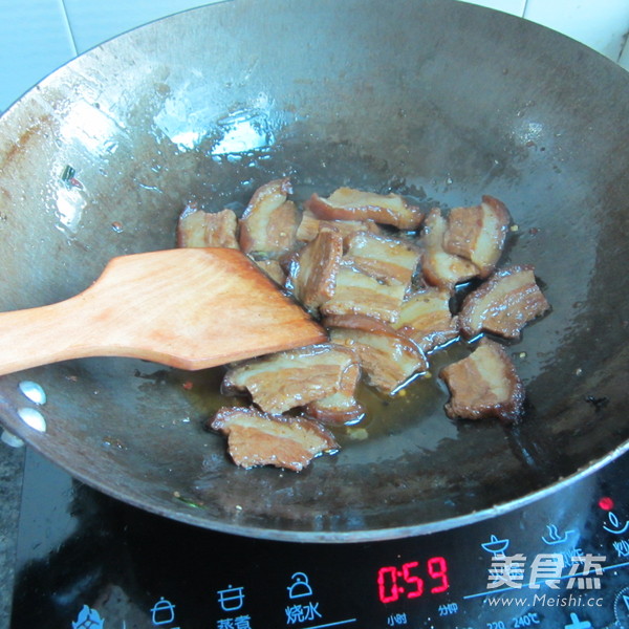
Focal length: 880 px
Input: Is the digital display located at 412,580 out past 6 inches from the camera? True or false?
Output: True.
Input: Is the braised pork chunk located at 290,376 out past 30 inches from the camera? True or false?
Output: False.
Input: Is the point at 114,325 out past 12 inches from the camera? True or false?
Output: True.
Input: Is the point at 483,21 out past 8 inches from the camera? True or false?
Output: True.
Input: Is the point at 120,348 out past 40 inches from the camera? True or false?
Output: False.
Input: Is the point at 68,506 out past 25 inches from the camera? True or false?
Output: False.
